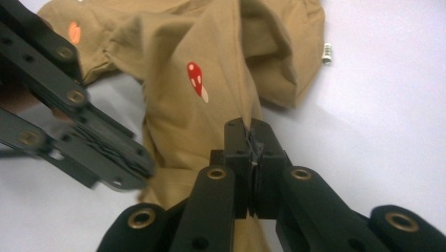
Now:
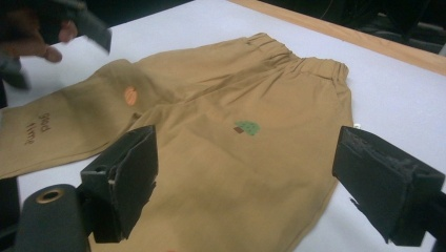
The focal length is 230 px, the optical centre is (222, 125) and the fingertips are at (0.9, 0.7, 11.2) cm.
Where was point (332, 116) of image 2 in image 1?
[302, 37]
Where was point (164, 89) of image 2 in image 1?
[106, 17]
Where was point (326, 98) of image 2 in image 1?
[296, 20]
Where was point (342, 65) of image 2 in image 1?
out of view
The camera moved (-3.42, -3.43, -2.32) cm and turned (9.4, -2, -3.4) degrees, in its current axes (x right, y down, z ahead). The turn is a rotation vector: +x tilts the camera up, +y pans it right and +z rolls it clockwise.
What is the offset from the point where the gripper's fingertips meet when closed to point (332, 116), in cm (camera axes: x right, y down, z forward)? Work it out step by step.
Same point in image 1: (302, 37)
Lens distortion: small
With the camera's turn undone = (302, 37) rotated by (-9.4, 2, 3.4) degrees = (311, 82)
Parallax in y = 82 - 116 = -34 px
Pixels from centre = 82 - 125 = -43 px
Depth = (focal length * move down - pixels from centre * move ahead) / parallax = (230 * (-3.43) - (-43) * (-2.32)) / (-34) = (-788.9 - 99.76) / (-34) = -888.66 / (-34) = 26.1 cm
Right of the camera = (x - centre x) * depth / focal length = (332 - 222) * 26.1 / 230 = 12.5 cm
Down from the camera = (y - centre y) * depth / focal length = (116 - 125) * 26.1 / 230 = -1.0 cm
Offset = (right, down, depth) - fingertips = (12.5, -1.0, 26.1) - (0.9, 0.7, 11.2) = (11.6, -1.7, 14.9) cm
Between the fingers? no
